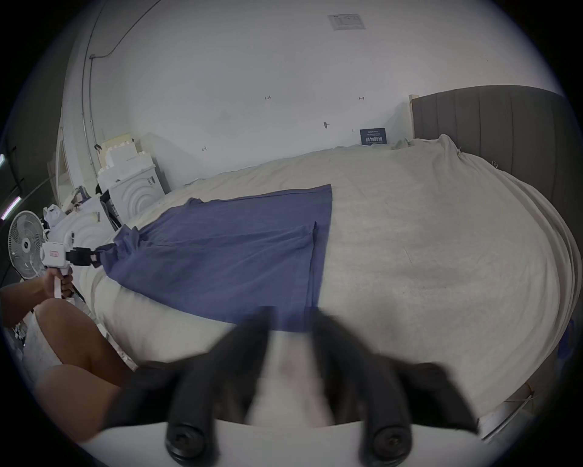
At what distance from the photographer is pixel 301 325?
0.455ft

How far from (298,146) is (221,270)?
3.567 feet

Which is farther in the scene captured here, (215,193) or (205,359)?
(215,193)

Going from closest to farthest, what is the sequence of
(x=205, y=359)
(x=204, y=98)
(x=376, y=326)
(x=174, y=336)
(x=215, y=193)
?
1. (x=205, y=359)
2. (x=376, y=326)
3. (x=174, y=336)
4. (x=215, y=193)
5. (x=204, y=98)

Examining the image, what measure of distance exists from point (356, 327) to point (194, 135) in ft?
5.325

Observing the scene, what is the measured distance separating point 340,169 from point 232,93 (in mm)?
1085

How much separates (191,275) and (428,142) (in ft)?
3.228

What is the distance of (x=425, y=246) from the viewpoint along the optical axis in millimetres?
177

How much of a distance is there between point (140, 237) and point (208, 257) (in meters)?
0.399

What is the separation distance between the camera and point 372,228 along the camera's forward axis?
237mm

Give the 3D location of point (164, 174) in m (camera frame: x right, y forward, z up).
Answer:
(-1.329, 1.412, 0.617)

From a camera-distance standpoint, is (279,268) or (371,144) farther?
(371,144)

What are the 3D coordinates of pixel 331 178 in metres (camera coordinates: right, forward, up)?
(0.108, 0.449, 0.150)

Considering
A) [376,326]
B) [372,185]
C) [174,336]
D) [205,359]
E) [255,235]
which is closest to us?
[205,359]

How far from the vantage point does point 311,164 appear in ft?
2.139

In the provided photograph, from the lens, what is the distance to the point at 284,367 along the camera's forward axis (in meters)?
0.114

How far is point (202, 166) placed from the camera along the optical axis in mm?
1302

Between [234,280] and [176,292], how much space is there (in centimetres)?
10.0

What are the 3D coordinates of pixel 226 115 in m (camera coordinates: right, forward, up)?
(-0.482, 1.032, 0.877)

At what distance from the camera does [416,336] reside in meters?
0.102

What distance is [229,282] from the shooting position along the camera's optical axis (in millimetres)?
207

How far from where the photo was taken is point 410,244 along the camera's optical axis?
188mm

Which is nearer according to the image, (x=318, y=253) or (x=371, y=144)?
(x=318, y=253)
